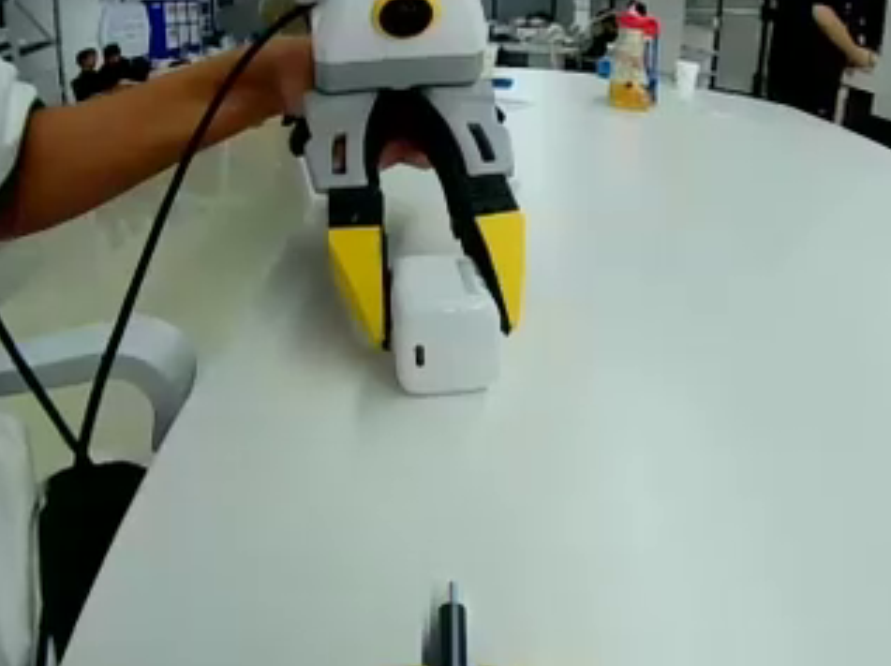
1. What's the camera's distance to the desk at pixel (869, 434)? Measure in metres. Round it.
0.20 m
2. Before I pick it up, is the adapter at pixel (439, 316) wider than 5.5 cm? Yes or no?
no
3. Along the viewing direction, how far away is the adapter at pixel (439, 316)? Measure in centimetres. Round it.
20 cm
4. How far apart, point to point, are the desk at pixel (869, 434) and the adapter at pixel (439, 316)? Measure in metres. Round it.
0.18 m
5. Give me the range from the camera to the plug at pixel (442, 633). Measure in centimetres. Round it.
13 cm
